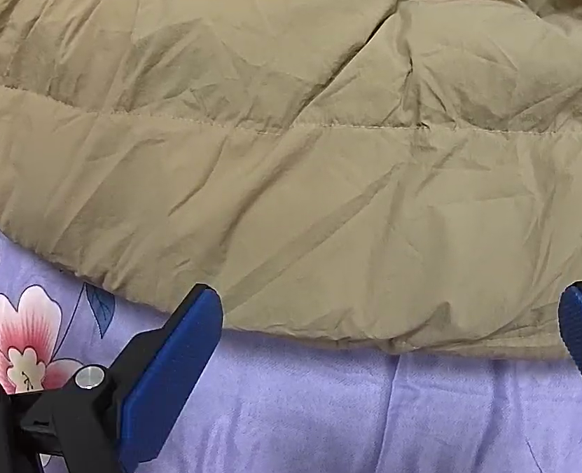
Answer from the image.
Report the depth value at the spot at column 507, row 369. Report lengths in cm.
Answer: About 29.6 centimetres from the camera.
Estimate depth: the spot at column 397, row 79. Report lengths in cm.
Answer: 21.2 centimetres, roughly.
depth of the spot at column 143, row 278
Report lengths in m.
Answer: That's 0.245 metres.
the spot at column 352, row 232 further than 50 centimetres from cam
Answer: Nope.
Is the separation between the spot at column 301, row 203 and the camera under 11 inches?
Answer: Yep.
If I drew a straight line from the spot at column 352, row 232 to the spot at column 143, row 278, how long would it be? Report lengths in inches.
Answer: 4.9 inches
